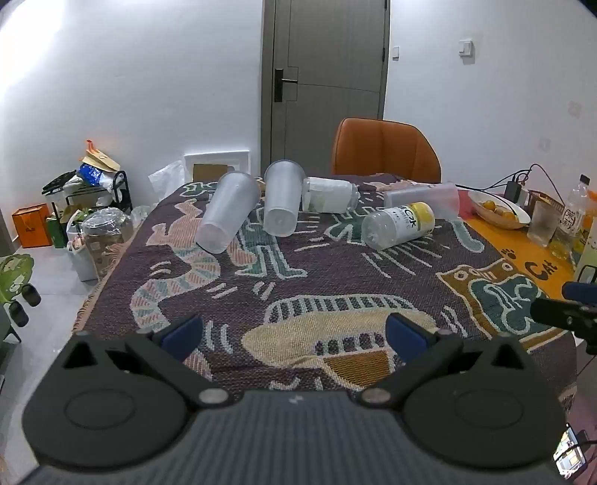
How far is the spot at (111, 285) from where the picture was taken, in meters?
0.326 m
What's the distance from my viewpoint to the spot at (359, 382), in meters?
0.235 m
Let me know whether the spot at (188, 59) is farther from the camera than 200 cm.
No
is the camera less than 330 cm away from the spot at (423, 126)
Yes
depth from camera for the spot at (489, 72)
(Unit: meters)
0.785 m
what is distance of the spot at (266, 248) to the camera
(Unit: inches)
16.5 in
